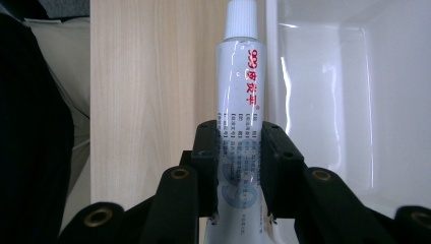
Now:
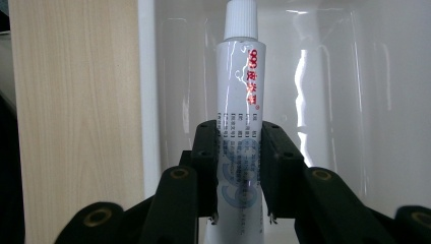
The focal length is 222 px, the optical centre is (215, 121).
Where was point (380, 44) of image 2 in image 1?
[385, 58]
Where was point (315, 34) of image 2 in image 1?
[337, 46]
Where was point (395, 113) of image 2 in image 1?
[396, 110]
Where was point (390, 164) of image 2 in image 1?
[392, 149]
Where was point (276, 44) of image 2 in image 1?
[309, 52]
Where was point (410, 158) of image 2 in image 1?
[407, 144]
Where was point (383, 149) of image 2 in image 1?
[387, 138]
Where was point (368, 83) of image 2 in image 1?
[376, 87]
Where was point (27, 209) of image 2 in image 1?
[94, 175]
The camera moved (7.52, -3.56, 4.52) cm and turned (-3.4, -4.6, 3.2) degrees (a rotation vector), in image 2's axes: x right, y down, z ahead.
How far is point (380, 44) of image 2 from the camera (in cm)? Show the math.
Match in image 1: (385, 58)
Lens distortion: small
Without the rotation = (385, 58) rotated by (3.4, 4.6, -3.2) degrees = (415, 28)
Shift in x = 415 − 380 = 35 px
Pixels from centre = 415 − 215 = 200 px
Depth = (focal length × move right − pixels from centre × move ahead) / shift = (222 × 7.52 − 200 × 4.52) / 35 = (1669.44 − 904) / 35 = 765.44 / 35 = 21.9 cm
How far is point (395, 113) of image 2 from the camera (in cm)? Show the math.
Match in image 1: (396, 110)
Lens distortion: small
Without the rotation = (396, 110) rotated by (3.4, 4.6, -3.2) degrees = (428, 84)
Shift in x = 428 − 395 = 33 px
Pixels from centre = 428 − 215 = 213 px
Depth = (focal length × move right − pixels from centre × move ahead) / shift = (222 × 7.52 − 213 × 4.52) / 33 = (1669.44 − 962.76) / 33 = 706.68 / 33 = 21.4 cm
